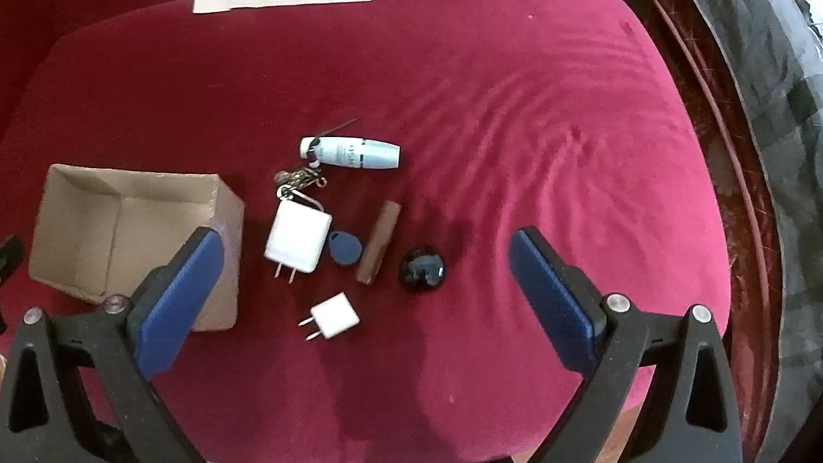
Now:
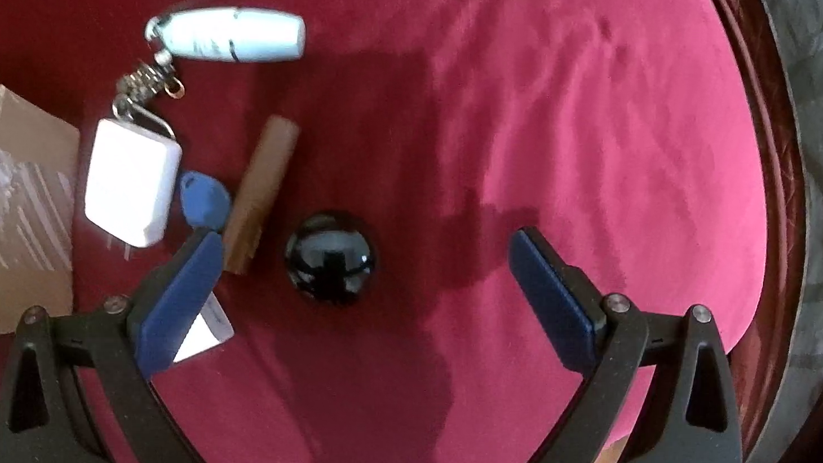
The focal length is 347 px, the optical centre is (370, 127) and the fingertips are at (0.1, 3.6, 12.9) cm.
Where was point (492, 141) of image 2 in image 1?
[501, 211]
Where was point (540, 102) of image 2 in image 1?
[530, 186]
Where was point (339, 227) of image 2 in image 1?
[428, 253]
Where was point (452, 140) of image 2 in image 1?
[479, 211]
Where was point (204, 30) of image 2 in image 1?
[343, 149]
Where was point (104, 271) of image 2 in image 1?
[268, 288]
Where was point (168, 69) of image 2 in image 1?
[317, 170]
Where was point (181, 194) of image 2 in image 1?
[329, 243]
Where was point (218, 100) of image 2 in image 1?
[347, 189]
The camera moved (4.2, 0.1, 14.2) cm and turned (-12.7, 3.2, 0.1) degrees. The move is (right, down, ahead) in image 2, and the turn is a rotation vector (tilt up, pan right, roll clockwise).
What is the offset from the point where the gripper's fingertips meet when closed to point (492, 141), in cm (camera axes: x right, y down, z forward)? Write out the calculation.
Match in image 1: (501, 211)
Lens distortion: too large to triangulate
Depth ≈ 16.6 cm
Right of the camera ≈ 6.1 cm
Down from the camera ≈ 0.7 cm
Offset = (right, down, depth) - fingertips = (6.1, 0.7, 16.6) - (0.1, 3.6, 12.9) = (6.0, -2.9, 3.7) cm
Between the fingers? no
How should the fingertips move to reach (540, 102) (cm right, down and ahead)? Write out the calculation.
Match in image 1: (530, 186)
Lens distortion: too large to triangulate
Depth ≈ 17.4 cm
Right of the camera ≈ 9.4 cm
Down from the camera ≈ -1.4 cm
Offset = (right, down, depth) - fingertips = (9.4, -1.4, 17.4) - (0.1, 3.6, 12.9) = (9.3, -5.0, 4.5) cm
Between the fingers? no
